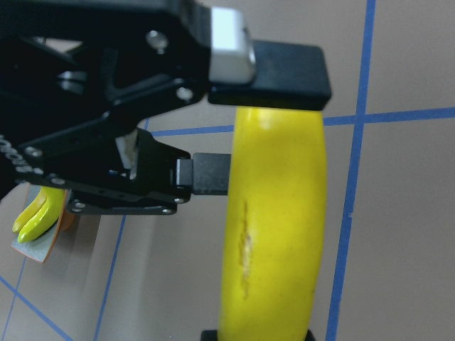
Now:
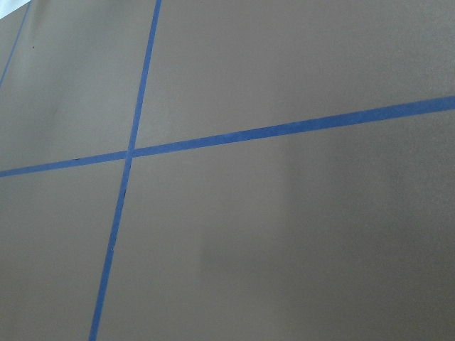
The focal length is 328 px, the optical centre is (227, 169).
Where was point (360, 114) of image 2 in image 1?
out of view
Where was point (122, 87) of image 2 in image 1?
[337, 46]
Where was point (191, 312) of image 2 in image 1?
out of view
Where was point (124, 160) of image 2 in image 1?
[351, 126]
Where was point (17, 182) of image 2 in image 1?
[207, 140]
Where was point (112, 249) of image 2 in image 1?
[348, 215]
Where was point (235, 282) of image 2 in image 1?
out of view
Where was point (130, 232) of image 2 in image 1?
[371, 201]
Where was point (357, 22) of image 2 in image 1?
out of view
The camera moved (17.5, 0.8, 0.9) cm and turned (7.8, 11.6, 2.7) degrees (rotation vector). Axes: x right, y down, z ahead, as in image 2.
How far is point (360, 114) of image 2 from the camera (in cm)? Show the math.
Match in image 1: out of view, so can't triangulate
Depth ≈ 24.8 cm
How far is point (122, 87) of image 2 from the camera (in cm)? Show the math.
Match in image 1: (337, 46)
Lens distortion: small
Corrected for the turn = (337, 46) rotated by (-7.8, -11.6, -2.7) degrees = (260, 96)
Parallax in x = 260 − 122 = 138 px
Pixels from centre = 260 − 227 = 33 px
Depth = (focal length × move right − pixels from centre × move ahead) / parallax = (328 × 17.5 − 33 × 0.9) / 138 = (5740 − 29.7) / 138 = 5710.3 / 138 = 41.4 cm
